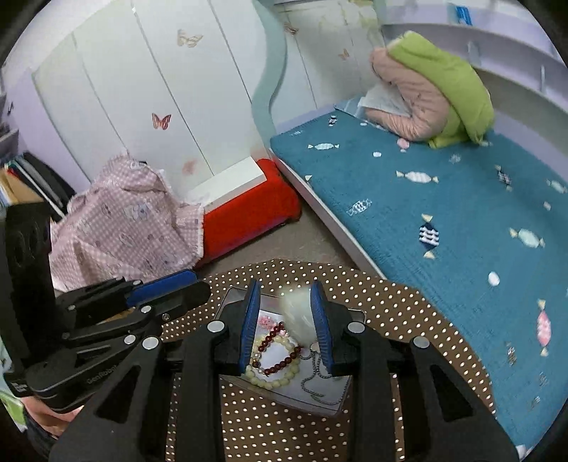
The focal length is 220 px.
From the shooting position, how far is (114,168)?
853 mm

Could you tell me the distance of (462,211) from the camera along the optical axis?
21.36 inches

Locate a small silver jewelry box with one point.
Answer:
(315, 401)

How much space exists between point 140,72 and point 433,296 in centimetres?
158.8

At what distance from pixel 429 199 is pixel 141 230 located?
1.186 meters

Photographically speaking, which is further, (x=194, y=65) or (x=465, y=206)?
(x=194, y=65)

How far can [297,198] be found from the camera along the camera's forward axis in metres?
1.250

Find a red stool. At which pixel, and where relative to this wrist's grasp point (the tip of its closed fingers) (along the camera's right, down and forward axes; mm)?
[248, 216], offset (-196, -117, 1069)

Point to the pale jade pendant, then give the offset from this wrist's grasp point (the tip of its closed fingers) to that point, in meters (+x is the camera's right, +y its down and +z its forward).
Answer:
(298, 318), offset (0.012, 0.039, 0.052)

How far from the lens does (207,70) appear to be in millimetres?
916

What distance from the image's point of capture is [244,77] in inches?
40.03

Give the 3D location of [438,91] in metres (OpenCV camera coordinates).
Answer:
(0.665, -0.600, 0.610)

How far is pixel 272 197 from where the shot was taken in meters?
1.179

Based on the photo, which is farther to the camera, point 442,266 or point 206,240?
point 206,240

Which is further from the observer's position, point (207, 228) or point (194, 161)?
point (194, 161)

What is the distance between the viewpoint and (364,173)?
82.1cm

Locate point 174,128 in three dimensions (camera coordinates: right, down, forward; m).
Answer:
(-0.635, -0.598, 1.060)

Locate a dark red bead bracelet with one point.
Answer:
(276, 366)

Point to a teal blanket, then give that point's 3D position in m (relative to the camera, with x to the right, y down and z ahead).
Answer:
(461,213), at (0.585, -0.061, 0.542)

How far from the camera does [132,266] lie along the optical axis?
66.5cm

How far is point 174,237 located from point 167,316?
1008mm

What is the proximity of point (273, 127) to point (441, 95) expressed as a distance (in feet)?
3.223

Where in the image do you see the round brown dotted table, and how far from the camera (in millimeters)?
(401, 313), 207 millimeters
